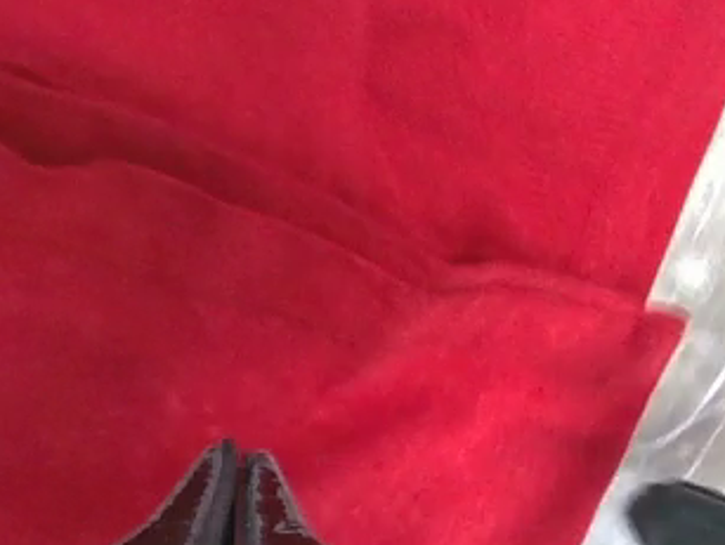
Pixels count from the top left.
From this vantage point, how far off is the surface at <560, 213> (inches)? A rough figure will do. Around 11 inches.
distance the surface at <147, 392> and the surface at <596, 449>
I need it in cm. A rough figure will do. Around 17 centimeters.
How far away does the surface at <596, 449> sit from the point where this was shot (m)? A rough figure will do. Around 0.32 meters.
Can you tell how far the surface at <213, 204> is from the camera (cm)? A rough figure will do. Around 22 centimeters.
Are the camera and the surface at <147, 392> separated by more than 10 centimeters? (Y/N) Y.
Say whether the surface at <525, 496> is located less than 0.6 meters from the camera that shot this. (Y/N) Y.
